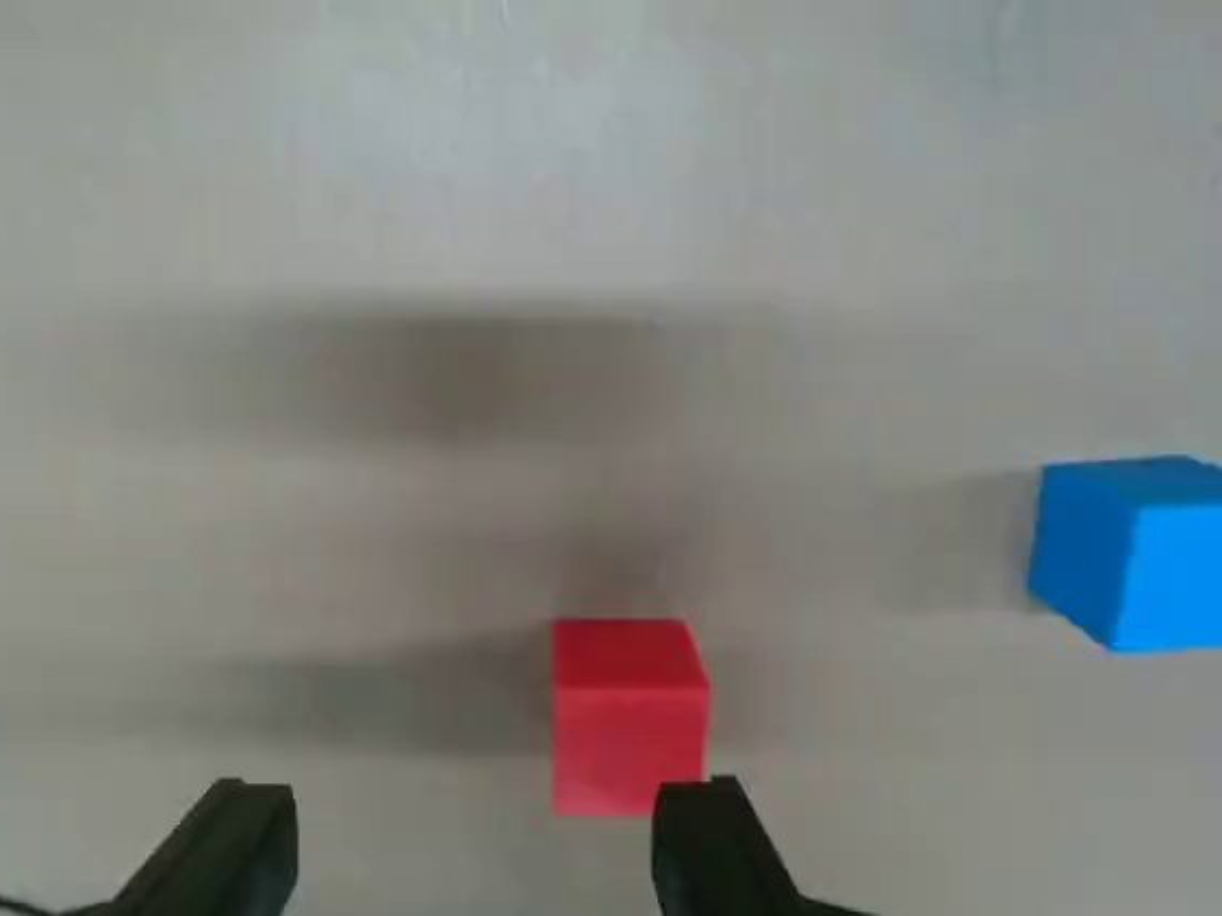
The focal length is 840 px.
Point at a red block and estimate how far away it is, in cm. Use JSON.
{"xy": [630, 726], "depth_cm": 18.7}
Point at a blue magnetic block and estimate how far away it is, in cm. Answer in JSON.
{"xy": [1127, 537], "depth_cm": 18.0}
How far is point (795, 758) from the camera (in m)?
0.233
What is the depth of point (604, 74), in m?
0.176
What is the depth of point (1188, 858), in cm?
24.9
